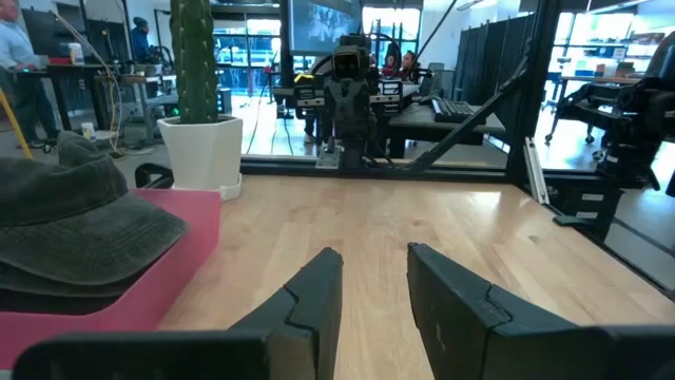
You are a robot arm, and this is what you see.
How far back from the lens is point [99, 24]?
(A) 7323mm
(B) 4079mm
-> B
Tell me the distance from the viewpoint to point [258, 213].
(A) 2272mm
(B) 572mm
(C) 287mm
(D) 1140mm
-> B
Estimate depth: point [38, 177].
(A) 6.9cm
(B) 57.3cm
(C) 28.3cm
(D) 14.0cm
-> C
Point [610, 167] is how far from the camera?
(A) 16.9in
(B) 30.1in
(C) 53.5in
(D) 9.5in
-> B
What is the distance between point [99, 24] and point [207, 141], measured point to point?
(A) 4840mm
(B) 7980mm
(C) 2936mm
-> A
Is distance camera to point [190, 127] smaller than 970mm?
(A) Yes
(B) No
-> A
